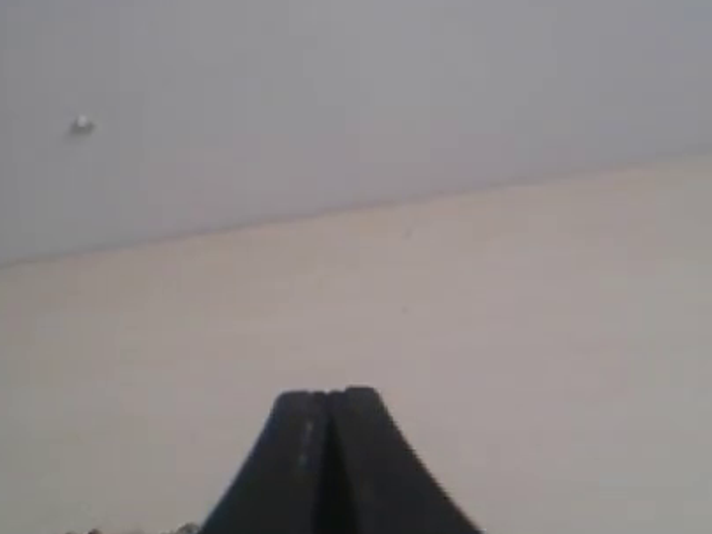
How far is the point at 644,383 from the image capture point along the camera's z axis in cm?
44.1

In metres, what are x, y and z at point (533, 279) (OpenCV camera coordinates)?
(0.110, 0.007, 0.551)

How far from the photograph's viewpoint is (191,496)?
454mm

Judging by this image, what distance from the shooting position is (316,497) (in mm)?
95

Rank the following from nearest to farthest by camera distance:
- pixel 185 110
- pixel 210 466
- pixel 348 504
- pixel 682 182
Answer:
pixel 348 504, pixel 210 466, pixel 682 182, pixel 185 110

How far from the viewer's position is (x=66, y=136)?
2.499 ft

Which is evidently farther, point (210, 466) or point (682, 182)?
point (682, 182)

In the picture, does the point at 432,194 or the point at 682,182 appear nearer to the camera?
the point at 682,182

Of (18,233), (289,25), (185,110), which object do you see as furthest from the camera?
(18,233)

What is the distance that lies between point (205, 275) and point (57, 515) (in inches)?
9.75

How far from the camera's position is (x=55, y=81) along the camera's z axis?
73.4 cm

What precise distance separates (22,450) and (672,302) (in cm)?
39.2

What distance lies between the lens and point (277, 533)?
8.3cm

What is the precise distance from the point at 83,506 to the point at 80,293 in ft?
0.91

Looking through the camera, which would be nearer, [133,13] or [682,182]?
[682,182]

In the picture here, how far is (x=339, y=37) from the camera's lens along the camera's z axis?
0.66 metres

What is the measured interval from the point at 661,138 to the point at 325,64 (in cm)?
25.8

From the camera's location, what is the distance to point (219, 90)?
0.70 meters

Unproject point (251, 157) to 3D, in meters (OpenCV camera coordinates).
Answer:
(-0.089, -0.093, 0.732)

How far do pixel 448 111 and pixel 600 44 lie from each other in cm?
12.0

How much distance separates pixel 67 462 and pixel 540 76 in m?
0.42

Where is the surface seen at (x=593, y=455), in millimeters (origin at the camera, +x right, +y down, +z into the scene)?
(107, 85, 408)

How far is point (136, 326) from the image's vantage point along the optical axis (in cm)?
63.4
